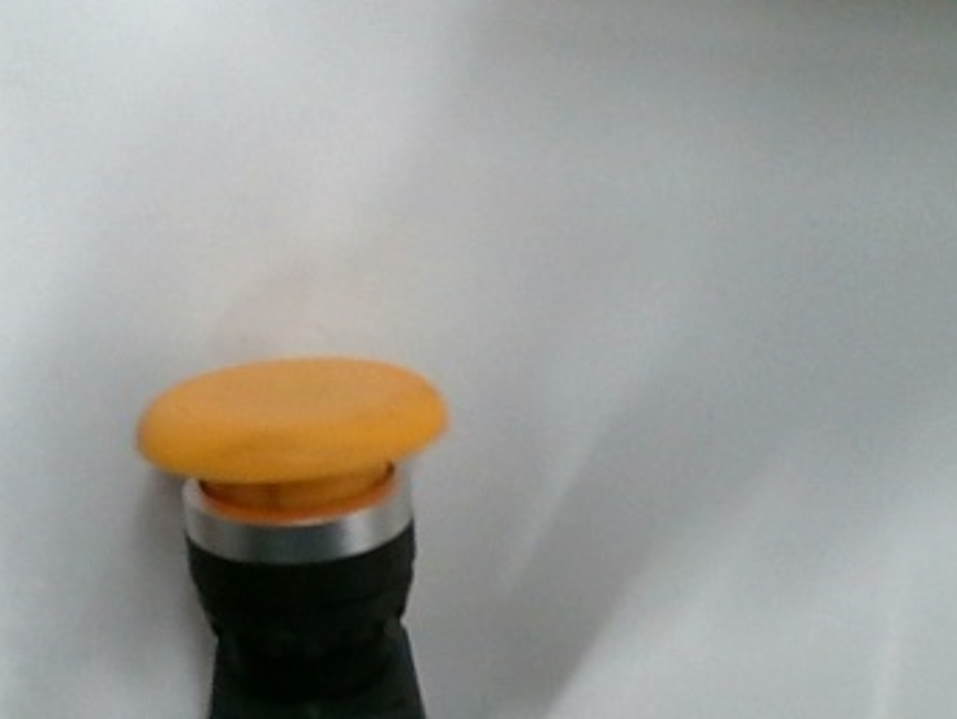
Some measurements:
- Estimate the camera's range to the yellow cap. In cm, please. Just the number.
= 12.5
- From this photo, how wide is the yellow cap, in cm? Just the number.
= 3.5
